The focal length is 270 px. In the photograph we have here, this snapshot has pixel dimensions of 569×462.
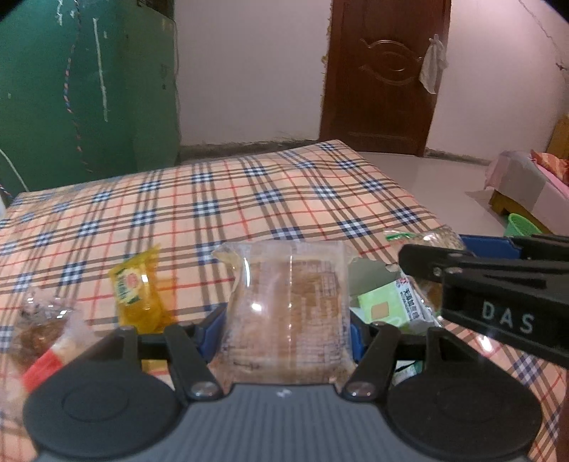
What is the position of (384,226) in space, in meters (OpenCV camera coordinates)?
(0.146, -0.034, 0.370)

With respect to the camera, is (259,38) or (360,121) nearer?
(259,38)

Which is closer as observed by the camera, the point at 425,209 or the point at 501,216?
the point at 425,209

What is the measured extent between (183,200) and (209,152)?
1170 mm

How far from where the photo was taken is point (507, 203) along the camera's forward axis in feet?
4.087

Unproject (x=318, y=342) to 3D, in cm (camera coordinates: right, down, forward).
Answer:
(1.5, 4.1, 11.1)

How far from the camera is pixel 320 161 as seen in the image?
1.694 feet

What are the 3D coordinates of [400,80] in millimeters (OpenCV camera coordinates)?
(773, -1125, 1377)

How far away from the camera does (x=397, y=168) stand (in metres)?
1.582

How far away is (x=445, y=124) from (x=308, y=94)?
1.202 meters

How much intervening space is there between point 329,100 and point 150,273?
5.109 ft

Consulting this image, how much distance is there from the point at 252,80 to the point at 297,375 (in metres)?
1.497

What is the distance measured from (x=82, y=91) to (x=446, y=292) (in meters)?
0.796

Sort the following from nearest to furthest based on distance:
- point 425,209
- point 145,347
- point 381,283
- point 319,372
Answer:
point 145,347 → point 319,372 → point 381,283 → point 425,209

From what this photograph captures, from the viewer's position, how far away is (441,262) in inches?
4.51

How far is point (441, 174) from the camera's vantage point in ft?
5.394

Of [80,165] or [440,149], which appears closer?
[80,165]

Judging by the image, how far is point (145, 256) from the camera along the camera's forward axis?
236mm

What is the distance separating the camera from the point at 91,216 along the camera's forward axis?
1.139 ft

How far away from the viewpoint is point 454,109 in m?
1.584

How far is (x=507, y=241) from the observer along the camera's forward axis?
11.2cm

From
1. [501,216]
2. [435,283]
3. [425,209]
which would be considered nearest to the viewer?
[435,283]

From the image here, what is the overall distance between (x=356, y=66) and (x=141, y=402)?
1743 millimetres
